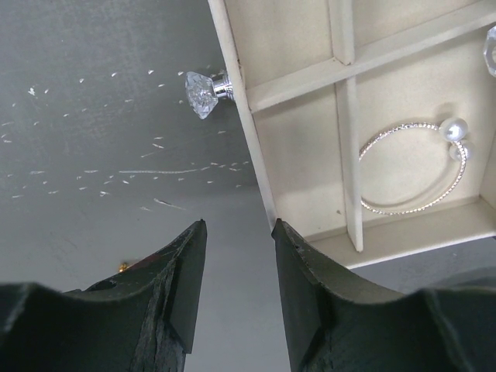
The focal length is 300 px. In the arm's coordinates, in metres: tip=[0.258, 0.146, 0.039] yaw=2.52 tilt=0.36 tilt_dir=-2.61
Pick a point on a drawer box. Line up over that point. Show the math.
Drawer box: at (338, 71)
Where the gripper would land: (233, 199)
Gap right in the picture ~ 0.040 m
Gap up in the picture ~ 0.073 m
Picture right, in the arm's axes = (cos(yaw), sin(yaw)) = (cos(2.52), sin(2.52)) = (-0.813, 0.582)
Picture up, in the arm's axes = (-sin(yaw), cos(yaw)) = (-0.582, -0.813)
Move = gap right * picture right + gap up * picture up = 0.040 * (-0.813, 0.582) + 0.073 * (-0.582, -0.813) = (-0.075, -0.036) m
New position = tip + move = (0.258, 0.146) + (-0.075, -0.036) = (0.183, 0.110) m
Distance to move = sqrt((-0.075)**2 + (-0.036)**2) = 0.083 m
Lined up before the move (within 0.02 m)? 0.083 >= 0.02, so no
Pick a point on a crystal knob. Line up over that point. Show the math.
Crystal knob: at (204, 91)
Where the gripper would land: (233, 199)
Gap right in the picture ~ -0.013 m
Gap up in the picture ~ 0.063 m
Picture right, in the arm's axes = (cos(yaw), sin(yaw)) = (cos(2.52), sin(2.52)) = (-0.813, 0.582)
Picture up, in the arm's axes = (-sin(yaw), cos(yaw)) = (-0.582, -0.813)
Move = gap right * picture right + gap up * picture up = -0.013 * (-0.813, 0.582) + 0.063 * (-0.582, -0.813) = (-0.026, -0.059) m
New position = tip + move = (0.258, 0.146) + (-0.026, -0.059) = (0.232, 0.087) m
Distance to move = sqrt((-0.026)**2 + (-0.059)**2) = 0.064 m
Lined up before the move (within 0.02 m)? 0.064 >= 0.02, so no
